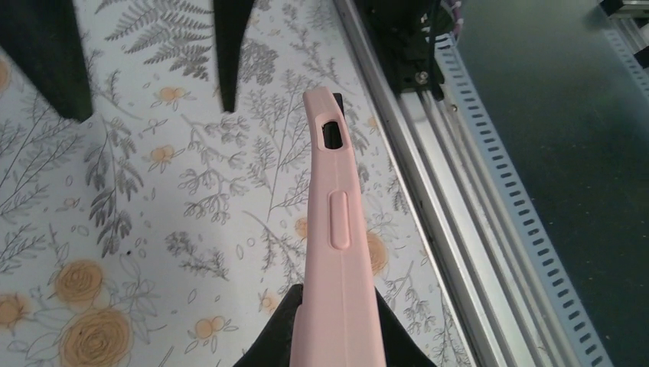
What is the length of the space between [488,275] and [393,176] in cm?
13.2

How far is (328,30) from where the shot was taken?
37.0 centimetres

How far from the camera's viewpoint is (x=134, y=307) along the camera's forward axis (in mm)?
224

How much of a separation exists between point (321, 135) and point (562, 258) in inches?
14.60

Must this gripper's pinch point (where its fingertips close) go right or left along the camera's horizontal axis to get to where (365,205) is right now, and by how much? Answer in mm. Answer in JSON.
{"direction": "right", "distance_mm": 35}

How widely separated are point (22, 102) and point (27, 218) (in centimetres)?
9.2

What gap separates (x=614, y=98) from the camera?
1.618ft

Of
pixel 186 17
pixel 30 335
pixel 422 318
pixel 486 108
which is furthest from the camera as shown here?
pixel 486 108

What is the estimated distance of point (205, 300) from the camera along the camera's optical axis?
0.239 meters

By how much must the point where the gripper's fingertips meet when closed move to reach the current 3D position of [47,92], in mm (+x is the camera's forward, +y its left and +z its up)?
(24, 103, 67)

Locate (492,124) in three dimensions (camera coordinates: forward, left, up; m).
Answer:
(0.392, -0.198, 0.069)

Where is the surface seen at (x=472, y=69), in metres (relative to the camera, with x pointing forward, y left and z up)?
(0.417, -0.186, 0.143)

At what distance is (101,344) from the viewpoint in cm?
21.1

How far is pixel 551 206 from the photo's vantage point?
1.227 ft

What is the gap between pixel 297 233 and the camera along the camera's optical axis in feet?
0.910

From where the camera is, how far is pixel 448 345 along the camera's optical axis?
28.5cm

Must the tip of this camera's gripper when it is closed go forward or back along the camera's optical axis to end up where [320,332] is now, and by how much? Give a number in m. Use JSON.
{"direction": "back", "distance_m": 0.038}

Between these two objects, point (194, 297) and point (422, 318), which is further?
point (422, 318)

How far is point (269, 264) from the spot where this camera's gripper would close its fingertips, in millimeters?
175

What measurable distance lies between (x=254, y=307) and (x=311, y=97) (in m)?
0.183

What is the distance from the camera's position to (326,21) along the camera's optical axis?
37.3cm

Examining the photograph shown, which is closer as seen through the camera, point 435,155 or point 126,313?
point 126,313

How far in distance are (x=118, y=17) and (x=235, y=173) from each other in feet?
0.593

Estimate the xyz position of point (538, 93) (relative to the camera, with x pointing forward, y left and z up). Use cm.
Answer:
(44.0, -28.5, 11.9)

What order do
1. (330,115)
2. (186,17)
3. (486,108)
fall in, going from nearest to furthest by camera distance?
(330,115) < (186,17) < (486,108)

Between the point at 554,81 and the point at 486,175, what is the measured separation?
0.224 meters
